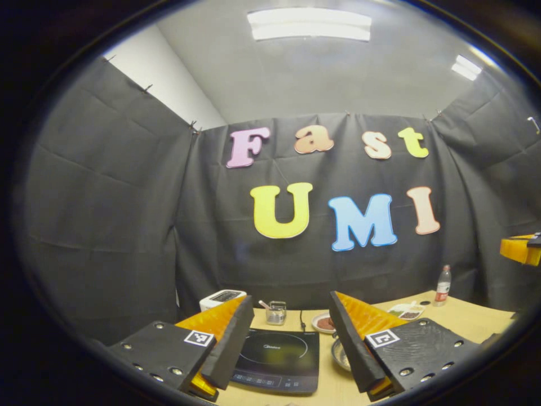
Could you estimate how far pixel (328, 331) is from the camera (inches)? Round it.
19
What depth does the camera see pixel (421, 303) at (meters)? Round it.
0.49
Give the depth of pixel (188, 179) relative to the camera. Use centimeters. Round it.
118
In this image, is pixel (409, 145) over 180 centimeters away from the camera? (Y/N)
N
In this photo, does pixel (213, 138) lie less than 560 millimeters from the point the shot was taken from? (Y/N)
N
